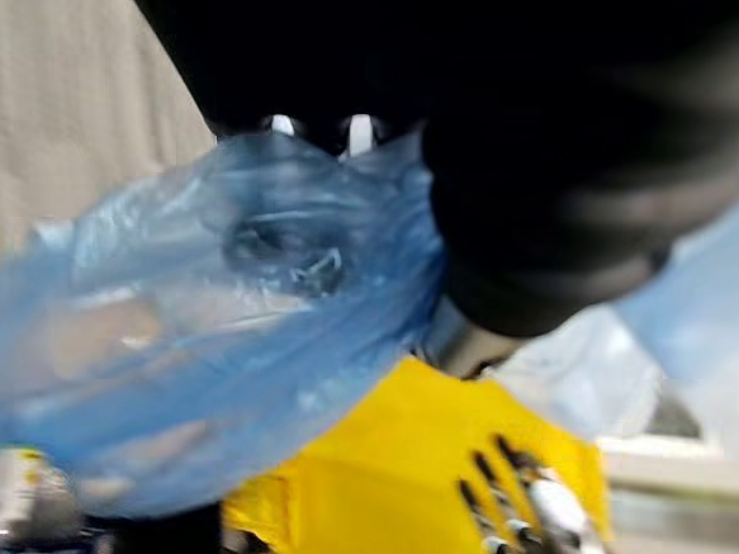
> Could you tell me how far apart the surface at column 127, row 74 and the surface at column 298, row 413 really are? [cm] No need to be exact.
roughly 79 cm
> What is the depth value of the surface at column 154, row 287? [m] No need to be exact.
roughly 0.10 m
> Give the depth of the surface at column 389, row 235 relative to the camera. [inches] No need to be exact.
roughly 4 in
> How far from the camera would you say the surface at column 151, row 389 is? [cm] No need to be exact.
roughly 11 cm
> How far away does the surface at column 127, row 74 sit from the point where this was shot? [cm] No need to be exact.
roughly 69 cm
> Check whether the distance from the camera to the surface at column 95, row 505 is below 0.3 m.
yes
